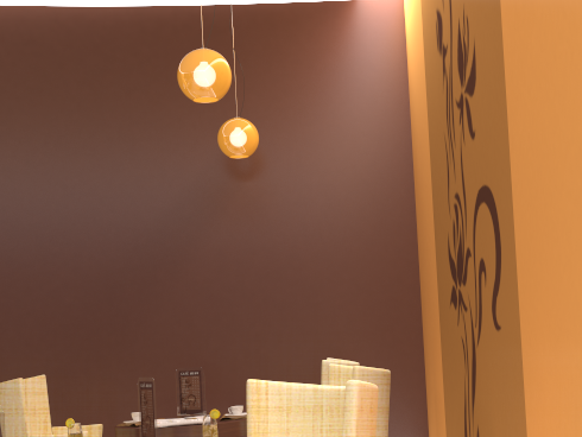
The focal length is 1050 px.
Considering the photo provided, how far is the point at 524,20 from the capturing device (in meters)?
3.21

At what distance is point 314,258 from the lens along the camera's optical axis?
26.9 feet

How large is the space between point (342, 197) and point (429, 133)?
5.49ft

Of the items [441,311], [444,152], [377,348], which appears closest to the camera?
[444,152]

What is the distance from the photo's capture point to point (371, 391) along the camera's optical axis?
2974mm

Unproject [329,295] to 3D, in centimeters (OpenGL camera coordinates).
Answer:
(30, -59, -816)

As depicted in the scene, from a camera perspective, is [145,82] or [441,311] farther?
[145,82]

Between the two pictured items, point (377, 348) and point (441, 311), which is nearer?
point (441, 311)

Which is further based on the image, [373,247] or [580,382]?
[373,247]

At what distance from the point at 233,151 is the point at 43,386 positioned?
2102 millimetres

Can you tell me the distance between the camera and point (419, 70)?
23.6ft

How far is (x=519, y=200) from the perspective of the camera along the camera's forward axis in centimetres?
342

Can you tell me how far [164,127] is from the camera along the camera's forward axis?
27.3 ft

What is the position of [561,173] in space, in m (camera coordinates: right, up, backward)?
(0.72, 0.12, -2.76)

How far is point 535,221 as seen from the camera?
10.4ft

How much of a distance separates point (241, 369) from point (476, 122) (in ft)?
13.7

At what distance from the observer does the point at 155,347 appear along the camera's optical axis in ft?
26.6

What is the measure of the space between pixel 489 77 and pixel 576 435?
169 cm

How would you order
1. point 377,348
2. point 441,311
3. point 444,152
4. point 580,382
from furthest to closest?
1. point 377,348
2. point 441,311
3. point 444,152
4. point 580,382

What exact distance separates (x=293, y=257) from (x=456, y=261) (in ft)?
9.48

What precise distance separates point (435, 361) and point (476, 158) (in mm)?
2906

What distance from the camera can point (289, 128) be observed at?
8323 millimetres

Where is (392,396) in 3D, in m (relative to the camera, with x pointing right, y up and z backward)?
(0.78, -1.37, -8.05)
